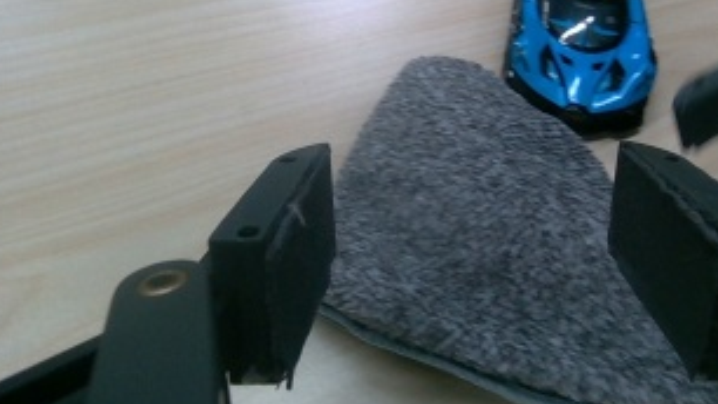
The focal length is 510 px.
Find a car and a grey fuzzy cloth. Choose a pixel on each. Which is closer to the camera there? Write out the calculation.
Car: at (578, 52), depth: about 22.8 cm
Grey fuzzy cloth: at (477, 283), depth: about 15.5 cm
Comparison: 15.5 < 22.8
Closer: grey fuzzy cloth
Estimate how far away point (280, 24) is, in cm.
25.4
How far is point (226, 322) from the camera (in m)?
0.07
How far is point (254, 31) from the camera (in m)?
0.25
